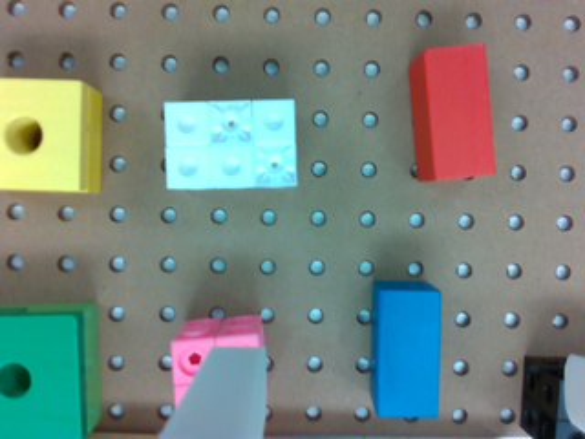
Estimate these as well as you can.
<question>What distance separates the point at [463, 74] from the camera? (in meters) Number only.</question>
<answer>0.249</answer>
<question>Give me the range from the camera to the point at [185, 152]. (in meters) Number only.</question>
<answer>0.241</answer>
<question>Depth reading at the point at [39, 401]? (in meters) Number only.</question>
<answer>0.252</answer>
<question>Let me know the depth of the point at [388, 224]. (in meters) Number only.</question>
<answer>0.281</answer>
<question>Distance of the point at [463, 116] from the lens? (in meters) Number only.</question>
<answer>0.250</answer>
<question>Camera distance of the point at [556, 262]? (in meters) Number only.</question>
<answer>0.284</answer>
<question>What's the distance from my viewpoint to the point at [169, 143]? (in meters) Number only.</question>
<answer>0.240</answer>
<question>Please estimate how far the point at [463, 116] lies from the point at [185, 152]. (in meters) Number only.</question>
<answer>0.123</answer>
